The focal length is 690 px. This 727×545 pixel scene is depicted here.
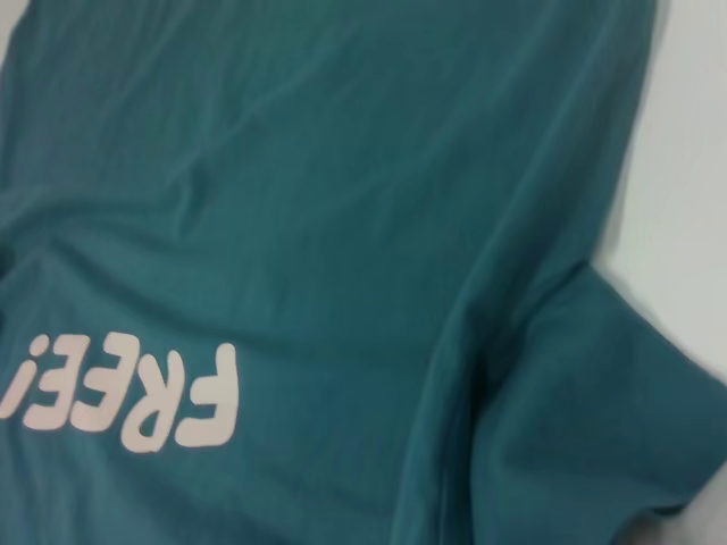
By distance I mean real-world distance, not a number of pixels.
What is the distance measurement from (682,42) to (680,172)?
0.199ft

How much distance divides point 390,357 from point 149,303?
0.510ft

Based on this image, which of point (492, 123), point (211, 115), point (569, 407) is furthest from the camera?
point (211, 115)

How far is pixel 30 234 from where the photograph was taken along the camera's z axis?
0.451m

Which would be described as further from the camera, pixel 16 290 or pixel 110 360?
pixel 16 290

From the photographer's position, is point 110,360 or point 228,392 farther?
point 110,360

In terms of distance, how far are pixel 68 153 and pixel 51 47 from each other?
0.130 metres

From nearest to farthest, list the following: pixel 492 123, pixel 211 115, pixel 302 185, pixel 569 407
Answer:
pixel 569 407 → pixel 492 123 → pixel 302 185 → pixel 211 115

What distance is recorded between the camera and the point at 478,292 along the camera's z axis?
25.3cm

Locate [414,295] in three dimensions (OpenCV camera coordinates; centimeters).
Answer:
(1.9, 0.8, 28.9)

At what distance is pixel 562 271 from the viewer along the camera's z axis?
25.4 centimetres

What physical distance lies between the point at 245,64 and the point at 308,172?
109mm

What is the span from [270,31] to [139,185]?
4.84 inches

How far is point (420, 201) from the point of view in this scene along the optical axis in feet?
1.012

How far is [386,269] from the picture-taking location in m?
0.302

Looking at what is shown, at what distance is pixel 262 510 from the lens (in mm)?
282

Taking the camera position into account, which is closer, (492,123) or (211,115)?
(492,123)

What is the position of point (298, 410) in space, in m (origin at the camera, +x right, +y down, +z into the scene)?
(-0.031, 0.057, 0.294)

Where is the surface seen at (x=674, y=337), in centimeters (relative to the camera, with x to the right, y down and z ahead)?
(10.2, 2.1, 23.2)

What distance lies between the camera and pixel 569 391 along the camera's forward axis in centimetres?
23.4

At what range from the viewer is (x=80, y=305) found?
1.310 ft

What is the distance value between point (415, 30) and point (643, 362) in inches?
8.36

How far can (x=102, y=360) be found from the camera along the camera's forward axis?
1.213 feet
